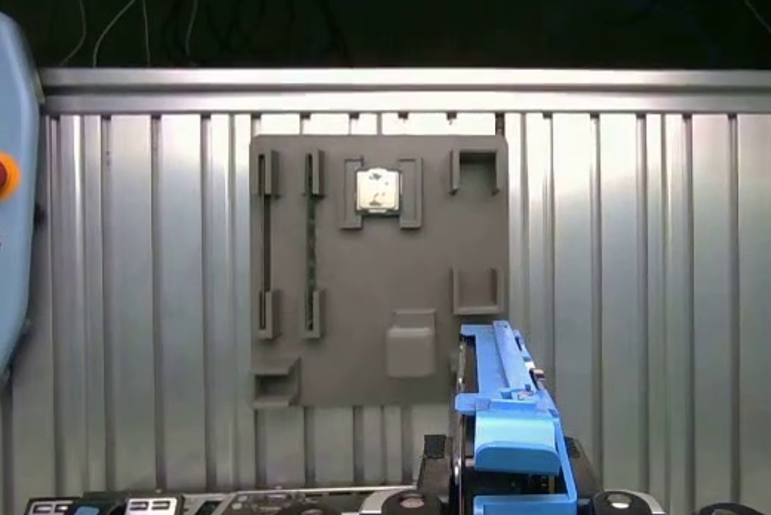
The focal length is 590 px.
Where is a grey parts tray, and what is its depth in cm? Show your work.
Position in the image: (380, 230)
Endpoints: (379, 135), (379, 404)
Apparent size = 404 - 135 = 269 px
True size ≈ 21.6 cm
Depth = focal length × true size / apparent size = 590 × 21.6 / 269 = 47.4 cm
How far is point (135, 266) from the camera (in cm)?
46.9
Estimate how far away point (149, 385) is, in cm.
47.0
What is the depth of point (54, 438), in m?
0.46
